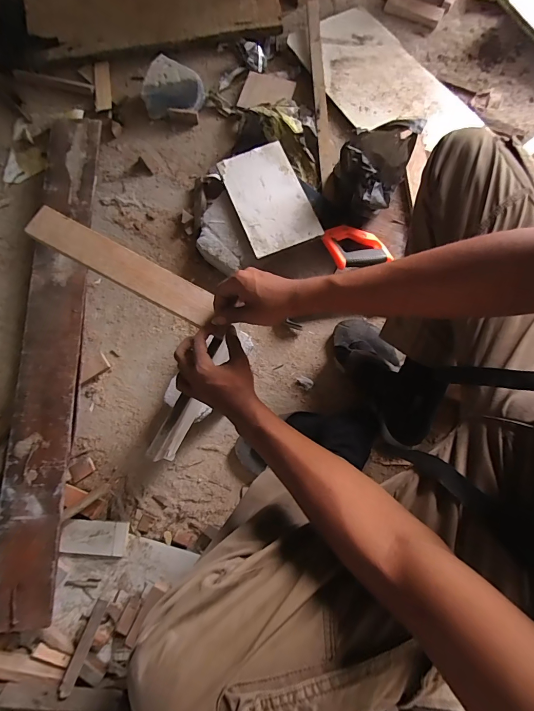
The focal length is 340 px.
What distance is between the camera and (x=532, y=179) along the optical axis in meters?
0.449

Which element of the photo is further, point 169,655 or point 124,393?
point 124,393

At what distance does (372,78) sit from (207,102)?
421 mm

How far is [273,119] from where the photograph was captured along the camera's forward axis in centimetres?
78.8

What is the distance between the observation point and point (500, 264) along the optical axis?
31.2 cm

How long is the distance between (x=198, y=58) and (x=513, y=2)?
808mm

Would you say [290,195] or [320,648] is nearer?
[320,648]

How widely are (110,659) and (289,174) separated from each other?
989 mm

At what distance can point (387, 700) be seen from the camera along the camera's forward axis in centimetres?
28.9

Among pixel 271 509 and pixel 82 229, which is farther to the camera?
pixel 82 229

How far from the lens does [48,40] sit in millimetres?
887

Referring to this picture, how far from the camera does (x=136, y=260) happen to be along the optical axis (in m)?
0.520

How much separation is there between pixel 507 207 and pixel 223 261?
0.489m

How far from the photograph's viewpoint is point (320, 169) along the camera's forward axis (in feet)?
2.696

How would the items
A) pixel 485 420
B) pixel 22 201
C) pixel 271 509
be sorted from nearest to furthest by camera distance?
pixel 485 420
pixel 271 509
pixel 22 201

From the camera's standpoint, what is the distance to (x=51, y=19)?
0.895 m

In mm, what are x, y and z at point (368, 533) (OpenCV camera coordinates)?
(87, 152, 294)

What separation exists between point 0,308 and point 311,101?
89.1cm

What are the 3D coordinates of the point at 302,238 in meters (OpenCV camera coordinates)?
(0.073, -0.239, 0.704)

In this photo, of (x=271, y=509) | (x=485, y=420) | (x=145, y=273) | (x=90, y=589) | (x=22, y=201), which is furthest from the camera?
(x=22, y=201)

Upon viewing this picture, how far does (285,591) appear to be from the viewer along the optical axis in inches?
12.58

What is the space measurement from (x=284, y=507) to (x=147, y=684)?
0.209 m

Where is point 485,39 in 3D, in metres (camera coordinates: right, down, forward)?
(0.576, -0.834, 0.905)
